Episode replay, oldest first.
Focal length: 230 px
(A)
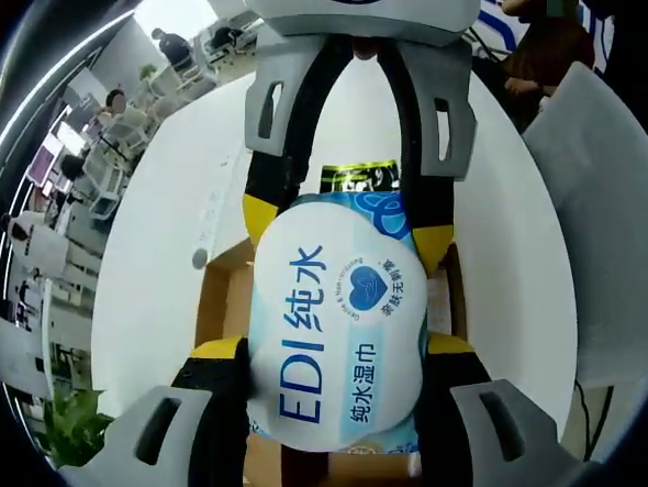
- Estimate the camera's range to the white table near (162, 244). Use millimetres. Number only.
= 428
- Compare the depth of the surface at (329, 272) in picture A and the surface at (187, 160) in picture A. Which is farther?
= surface at (187, 160) in picture A
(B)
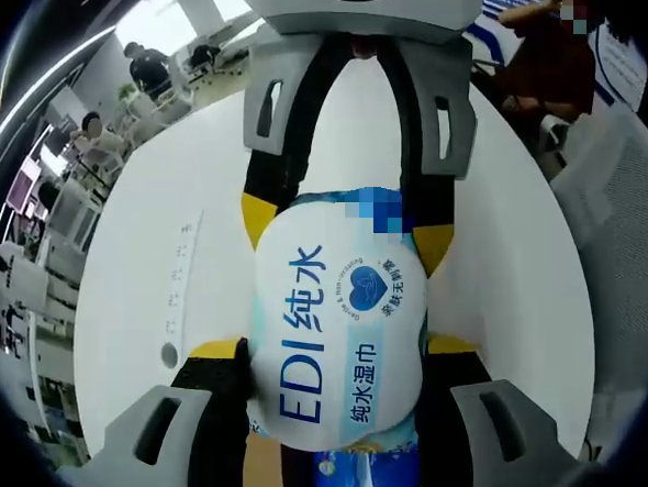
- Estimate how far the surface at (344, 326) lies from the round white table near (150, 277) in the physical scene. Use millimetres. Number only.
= 410
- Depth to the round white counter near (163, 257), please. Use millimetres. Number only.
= 345
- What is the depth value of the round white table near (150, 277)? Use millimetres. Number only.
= 334
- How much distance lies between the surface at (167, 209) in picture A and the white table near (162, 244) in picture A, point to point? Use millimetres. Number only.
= 97
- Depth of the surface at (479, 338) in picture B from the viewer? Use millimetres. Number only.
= 187
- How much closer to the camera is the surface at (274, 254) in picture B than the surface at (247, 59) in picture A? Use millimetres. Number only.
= 2633
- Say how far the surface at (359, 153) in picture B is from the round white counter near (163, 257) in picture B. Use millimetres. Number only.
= 377
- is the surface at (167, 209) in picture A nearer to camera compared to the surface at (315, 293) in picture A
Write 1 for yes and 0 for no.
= 0
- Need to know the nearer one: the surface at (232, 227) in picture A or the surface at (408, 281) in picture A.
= surface at (408, 281) in picture A
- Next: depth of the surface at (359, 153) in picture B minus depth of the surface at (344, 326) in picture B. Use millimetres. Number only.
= 244
